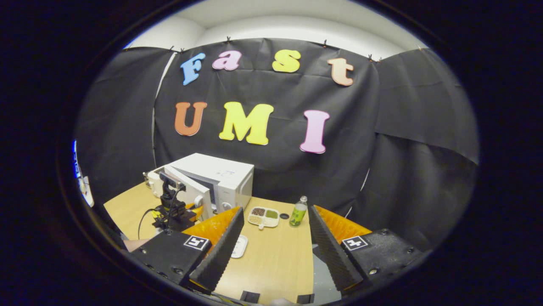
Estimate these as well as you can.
Could you check if the point at (205,120) is closer to the camera than 0.4 m? Yes or no? -> no
Could you check if the point at (267,87) is closer to the camera than 2 m? Yes or no? -> yes
Could you check if the point at (300,248) is closer to the camera than 1 m? Yes or no? -> yes
Could you check if the point at (258,164) is closer to the camera than 0.57 m? Yes or no? -> no
